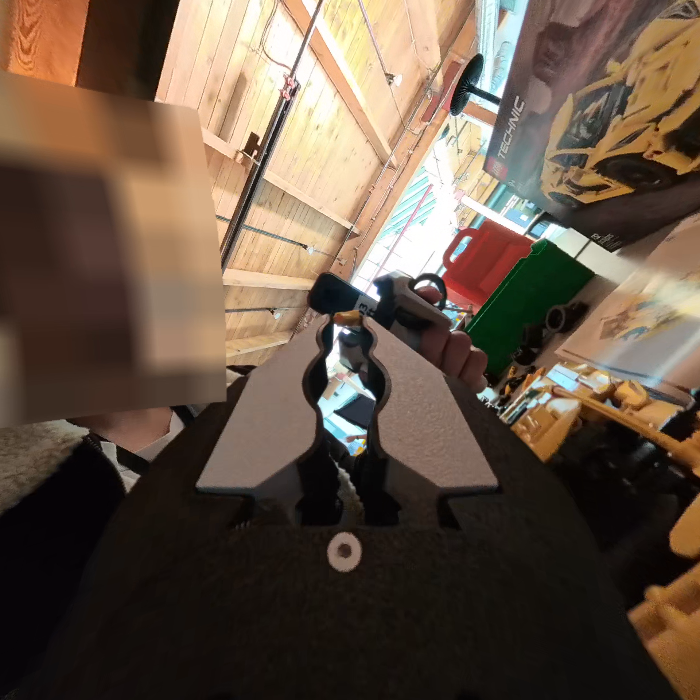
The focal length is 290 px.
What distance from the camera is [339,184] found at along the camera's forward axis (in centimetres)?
455.0

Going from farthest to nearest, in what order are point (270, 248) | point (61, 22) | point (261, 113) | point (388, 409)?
point (270, 248) > point (261, 113) > point (61, 22) > point (388, 409)

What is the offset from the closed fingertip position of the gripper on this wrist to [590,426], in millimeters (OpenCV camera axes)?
(138, 59, 15)

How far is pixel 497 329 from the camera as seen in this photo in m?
0.57

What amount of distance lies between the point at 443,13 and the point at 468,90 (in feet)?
9.89

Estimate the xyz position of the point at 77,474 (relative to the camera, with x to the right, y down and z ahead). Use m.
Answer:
(-0.233, 0.106, 0.251)

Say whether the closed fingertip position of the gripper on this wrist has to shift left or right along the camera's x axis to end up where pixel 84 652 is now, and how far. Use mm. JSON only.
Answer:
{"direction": "left", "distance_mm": 37}

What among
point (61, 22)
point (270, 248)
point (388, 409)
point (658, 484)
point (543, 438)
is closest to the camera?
point (388, 409)

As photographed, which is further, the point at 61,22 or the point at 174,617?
the point at 61,22

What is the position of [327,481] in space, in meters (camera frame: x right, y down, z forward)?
(-0.028, 0.165, 0.367)

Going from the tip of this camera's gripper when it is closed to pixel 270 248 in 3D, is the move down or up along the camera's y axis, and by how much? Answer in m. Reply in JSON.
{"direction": "up", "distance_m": 1.439}

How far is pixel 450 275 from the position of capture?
1106 millimetres

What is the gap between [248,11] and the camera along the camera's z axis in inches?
89.55

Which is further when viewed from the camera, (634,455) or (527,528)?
(634,455)

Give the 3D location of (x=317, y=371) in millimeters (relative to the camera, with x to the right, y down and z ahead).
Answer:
(-11, 7, 101)

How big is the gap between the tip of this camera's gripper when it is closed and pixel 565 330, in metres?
0.42

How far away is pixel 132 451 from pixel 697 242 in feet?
1.98

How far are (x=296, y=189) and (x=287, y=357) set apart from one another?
12.964 ft

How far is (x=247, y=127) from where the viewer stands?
2826 mm

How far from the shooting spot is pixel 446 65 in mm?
4607

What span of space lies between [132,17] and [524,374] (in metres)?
2.23

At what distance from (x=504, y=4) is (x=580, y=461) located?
671.2 centimetres

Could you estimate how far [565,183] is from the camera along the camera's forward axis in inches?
16.58

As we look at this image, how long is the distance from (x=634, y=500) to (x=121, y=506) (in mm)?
170

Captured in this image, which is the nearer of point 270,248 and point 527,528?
point 527,528

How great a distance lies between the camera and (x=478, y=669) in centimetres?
3.8

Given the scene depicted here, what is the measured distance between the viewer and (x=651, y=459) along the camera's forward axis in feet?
0.40
